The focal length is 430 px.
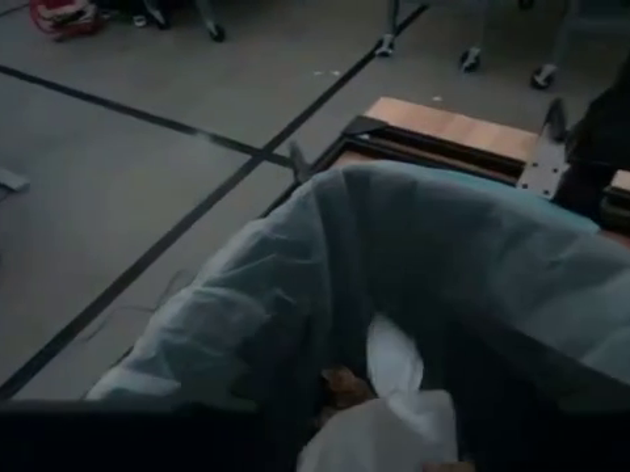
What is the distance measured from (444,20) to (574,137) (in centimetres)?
280.5

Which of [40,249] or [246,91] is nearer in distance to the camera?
[40,249]

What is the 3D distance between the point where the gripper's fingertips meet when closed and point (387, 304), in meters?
0.17

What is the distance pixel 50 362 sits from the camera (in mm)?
1484

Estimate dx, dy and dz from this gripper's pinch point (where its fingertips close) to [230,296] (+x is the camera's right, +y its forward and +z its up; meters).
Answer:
(-0.056, 0.090, -0.008)

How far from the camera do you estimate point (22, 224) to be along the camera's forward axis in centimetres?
197.5

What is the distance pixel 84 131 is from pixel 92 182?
1.628 ft

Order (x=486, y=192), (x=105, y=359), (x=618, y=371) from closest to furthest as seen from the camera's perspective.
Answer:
(x=618, y=371) < (x=486, y=192) < (x=105, y=359)

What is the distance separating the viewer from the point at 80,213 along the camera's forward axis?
1988mm

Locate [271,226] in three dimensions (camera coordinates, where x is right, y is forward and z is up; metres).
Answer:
(-0.022, 0.220, 0.005)

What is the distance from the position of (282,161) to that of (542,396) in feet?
6.78

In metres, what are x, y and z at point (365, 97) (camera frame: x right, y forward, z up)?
(0.288, 2.387, 0.780)

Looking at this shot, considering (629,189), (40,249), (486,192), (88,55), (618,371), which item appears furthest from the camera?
(88,55)

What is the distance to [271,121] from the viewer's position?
7.623ft

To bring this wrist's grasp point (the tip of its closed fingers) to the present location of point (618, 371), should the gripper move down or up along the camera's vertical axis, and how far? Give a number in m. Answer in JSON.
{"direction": "down", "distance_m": 0.034}

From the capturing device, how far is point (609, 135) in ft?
1.59

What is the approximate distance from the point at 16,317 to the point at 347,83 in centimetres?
197.7

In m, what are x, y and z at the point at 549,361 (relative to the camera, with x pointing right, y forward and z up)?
(0.039, 0.068, -0.021)

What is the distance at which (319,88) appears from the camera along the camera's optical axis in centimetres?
250.3

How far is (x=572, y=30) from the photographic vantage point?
2275 millimetres

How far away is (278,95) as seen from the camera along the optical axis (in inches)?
98.54

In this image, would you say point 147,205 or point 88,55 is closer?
point 147,205

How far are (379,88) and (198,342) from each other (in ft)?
8.07

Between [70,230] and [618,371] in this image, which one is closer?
[618,371]

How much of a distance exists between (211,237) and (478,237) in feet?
5.43

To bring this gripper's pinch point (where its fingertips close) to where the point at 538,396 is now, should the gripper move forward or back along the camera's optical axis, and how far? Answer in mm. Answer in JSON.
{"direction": "back", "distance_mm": 49}

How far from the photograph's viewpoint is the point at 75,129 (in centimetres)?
247.5
